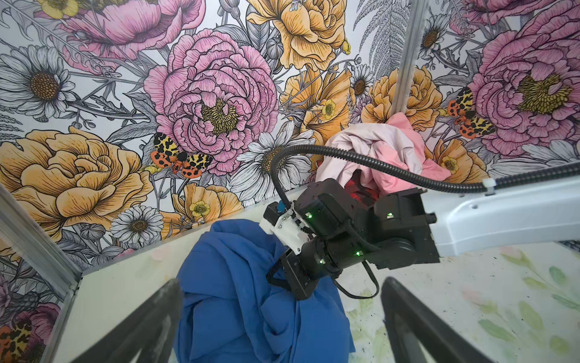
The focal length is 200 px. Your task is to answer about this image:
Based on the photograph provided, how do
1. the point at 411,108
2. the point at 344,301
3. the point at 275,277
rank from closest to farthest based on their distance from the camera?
1. the point at 275,277
2. the point at 344,301
3. the point at 411,108

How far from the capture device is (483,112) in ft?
2.057

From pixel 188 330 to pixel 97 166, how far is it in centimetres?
41.2

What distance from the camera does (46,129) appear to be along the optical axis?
0.421 meters

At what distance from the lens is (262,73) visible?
575 mm

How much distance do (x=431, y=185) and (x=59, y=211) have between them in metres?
0.757

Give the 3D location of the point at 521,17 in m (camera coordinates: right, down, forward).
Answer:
(0.603, -0.370, 0.513)

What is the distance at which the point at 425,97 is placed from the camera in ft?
2.501

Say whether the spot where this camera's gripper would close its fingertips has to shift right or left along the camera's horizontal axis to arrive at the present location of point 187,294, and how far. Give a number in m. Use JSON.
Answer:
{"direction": "left", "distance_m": 0.177}

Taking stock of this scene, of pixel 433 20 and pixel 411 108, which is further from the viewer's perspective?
pixel 411 108

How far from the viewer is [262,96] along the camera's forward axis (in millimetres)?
599

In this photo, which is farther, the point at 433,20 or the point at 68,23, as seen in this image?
the point at 433,20

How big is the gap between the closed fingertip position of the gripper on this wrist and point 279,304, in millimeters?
281

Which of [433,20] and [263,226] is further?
[433,20]

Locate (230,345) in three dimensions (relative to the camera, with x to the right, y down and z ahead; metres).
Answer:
(-0.092, 0.275, 0.353)

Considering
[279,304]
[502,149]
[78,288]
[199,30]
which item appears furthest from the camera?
[502,149]

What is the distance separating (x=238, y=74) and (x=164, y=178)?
1.100 ft

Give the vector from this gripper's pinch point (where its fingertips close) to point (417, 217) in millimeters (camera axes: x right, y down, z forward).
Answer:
(153, -6, 137)

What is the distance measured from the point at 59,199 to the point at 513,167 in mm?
1215

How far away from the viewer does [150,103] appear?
48.6cm

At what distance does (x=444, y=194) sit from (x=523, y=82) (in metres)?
0.600

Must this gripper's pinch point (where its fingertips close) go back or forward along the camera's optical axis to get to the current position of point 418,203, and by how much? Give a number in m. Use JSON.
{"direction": "forward", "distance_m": 0.148}

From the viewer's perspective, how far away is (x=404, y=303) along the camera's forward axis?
0.264 feet

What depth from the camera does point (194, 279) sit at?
0.384 m

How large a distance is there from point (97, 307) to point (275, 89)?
67.2 cm

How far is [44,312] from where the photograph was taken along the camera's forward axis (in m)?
0.467

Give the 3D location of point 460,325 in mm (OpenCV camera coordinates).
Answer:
(337, 266, 386)
